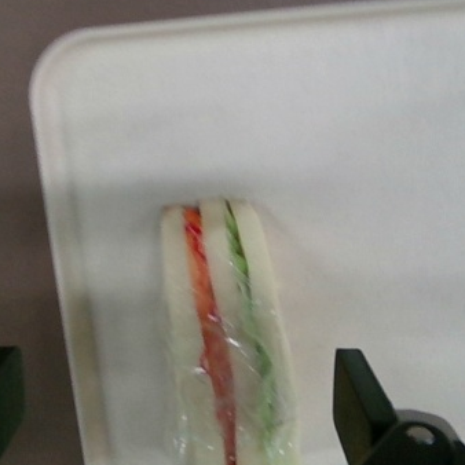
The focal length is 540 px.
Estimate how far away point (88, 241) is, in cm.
28.4
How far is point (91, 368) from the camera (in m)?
0.297
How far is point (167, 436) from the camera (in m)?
0.302
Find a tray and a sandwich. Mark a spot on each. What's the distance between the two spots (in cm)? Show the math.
Tray: at (443, 157), depth ≈ 26.3 cm
Sandwich: at (229, 348), depth ≈ 22.0 cm
Offset in the image plane ≈ 13.4 cm
Depth offset = 26.3 - 22.0 = 4.3 cm
Straight-line distance = √(offset in the image plane² + depth offset²) = √(13.4² + 4.3²) = 14.1 cm
